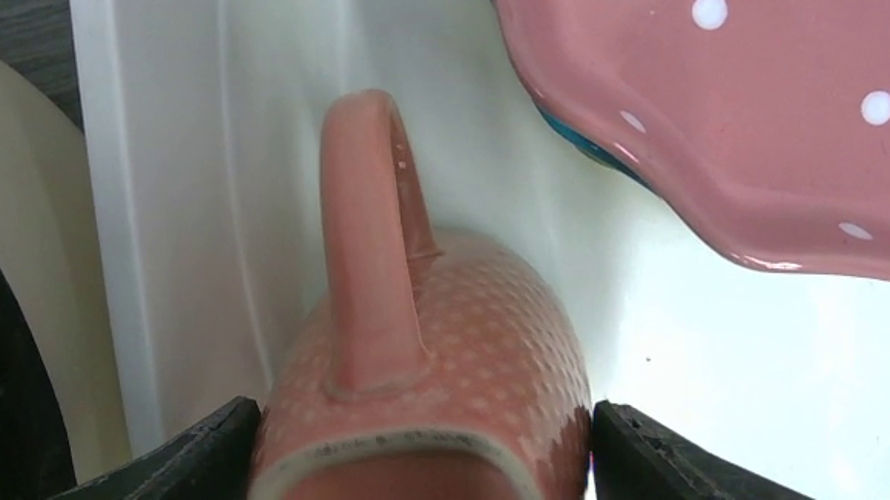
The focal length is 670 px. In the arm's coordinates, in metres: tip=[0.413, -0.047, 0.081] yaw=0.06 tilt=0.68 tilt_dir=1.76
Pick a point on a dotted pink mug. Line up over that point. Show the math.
Dotted pink mug: pixel (444, 316)
Spot straight below the gripper: (435, 414)
Offset right in the picture ~ 0.005 m
Offset up in the picture ~ 0.027 m
Picture right, in the arm's axes = (cos(yaw), sin(yaw)) = (cos(0.06), sin(0.06)) = (0.998, 0.060)
Picture up, in the arm's axes = (-sin(yaw), cos(yaw)) = (-0.060, 0.998)
Move = offset right * picture right + offset up * picture up = 0.005 * (0.998, 0.060) + 0.027 * (-0.060, 0.998) = (0.003, 0.027) m
Goal = tip + move = (0.413, -0.047) + (0.003, 0.027) = (0.416, -0.020) m
Distance to move = sqrt(0.003**2 + 0.027**2) = 0.027 m
Lined up before the move (within 0.02 m)? 0.027 >= 0.02, so no
